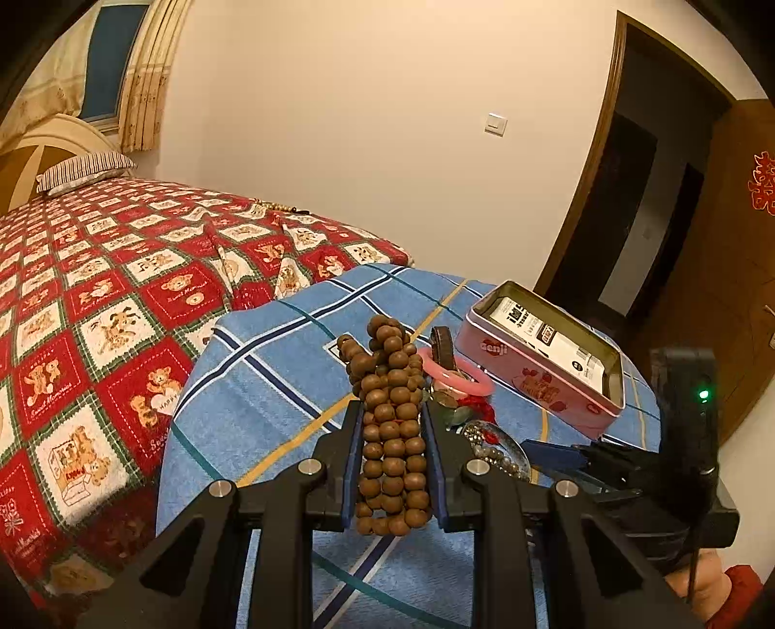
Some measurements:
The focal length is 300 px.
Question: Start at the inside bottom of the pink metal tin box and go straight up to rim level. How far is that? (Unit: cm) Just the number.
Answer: 4

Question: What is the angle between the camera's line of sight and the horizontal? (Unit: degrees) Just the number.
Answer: 31

